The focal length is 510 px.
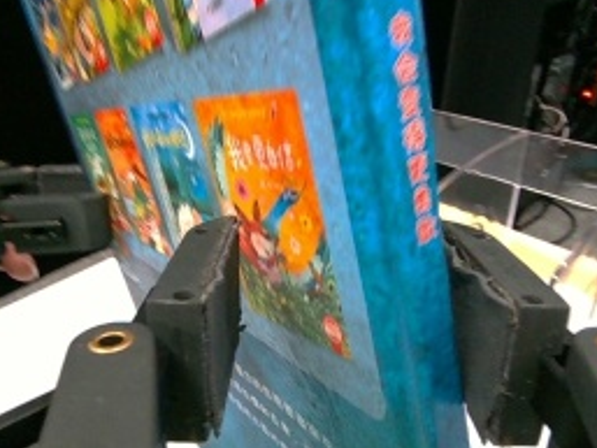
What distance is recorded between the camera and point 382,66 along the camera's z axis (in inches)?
2.68

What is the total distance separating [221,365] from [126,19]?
9.5cm

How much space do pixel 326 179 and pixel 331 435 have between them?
7.3 centimetres

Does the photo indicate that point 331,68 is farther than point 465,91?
No

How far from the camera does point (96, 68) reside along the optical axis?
0.586 feet

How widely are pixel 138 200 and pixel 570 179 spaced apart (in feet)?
0.880

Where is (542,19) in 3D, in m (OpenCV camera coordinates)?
(0.624, -0.523, 1.312)

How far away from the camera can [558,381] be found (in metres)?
0.071

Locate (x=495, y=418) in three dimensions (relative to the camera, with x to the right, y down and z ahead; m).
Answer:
(0.031, 0.031, 0.079)

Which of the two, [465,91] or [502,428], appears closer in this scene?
[502,428]

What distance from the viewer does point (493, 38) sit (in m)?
1.335

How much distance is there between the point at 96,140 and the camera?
208 millimetres

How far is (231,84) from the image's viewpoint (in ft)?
0.301

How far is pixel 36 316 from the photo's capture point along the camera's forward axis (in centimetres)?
39.9

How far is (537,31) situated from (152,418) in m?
1.515

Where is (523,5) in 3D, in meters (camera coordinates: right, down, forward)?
(0.571, -0.554, 1.301)

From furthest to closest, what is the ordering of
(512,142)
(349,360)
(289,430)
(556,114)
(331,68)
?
1. (556,114)
2. (512,142)
3. (289,430)
4. (349,360)
5. (331,68)

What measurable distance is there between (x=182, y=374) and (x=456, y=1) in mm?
1394

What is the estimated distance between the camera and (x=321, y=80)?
0.234 ft

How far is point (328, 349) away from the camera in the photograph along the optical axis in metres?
0.098

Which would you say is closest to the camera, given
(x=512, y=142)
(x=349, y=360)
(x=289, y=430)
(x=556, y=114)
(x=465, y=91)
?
(x=349, y=360)

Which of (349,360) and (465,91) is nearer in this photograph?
(349,360)

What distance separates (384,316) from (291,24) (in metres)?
0.047
